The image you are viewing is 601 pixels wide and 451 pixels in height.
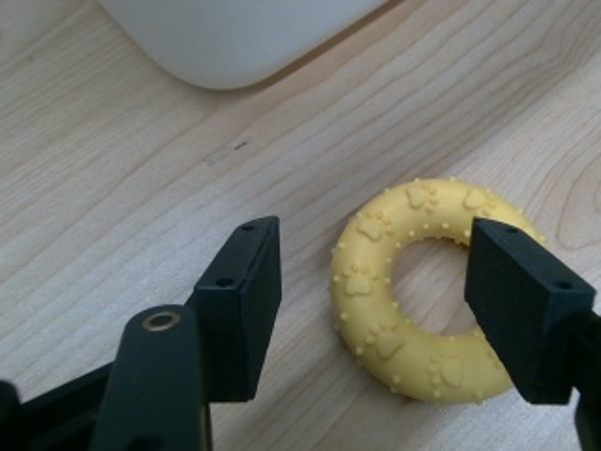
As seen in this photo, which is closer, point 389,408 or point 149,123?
point 389,408

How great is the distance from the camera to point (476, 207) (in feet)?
0.399

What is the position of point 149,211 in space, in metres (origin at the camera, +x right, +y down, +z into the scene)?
(-0.054, -0.005, 0.153)

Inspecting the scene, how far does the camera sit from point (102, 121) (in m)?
0.168

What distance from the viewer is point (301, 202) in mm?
150

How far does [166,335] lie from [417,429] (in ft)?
0.297

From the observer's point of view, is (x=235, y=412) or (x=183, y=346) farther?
(x=235, y=412)

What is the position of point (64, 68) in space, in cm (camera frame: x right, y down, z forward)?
(-9.8, -6.6, 17.9)

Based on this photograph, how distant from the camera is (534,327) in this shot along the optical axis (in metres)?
0.069

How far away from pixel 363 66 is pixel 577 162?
93 mm

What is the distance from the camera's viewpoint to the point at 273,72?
0.524ft

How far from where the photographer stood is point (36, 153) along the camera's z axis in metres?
0.165

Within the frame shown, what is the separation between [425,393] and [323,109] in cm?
11.0

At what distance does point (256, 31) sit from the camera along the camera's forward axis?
14.0 centimetres

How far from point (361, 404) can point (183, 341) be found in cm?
7.9

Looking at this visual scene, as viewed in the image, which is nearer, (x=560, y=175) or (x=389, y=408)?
(x=389, y=408)

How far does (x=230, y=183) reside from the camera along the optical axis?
155 mm
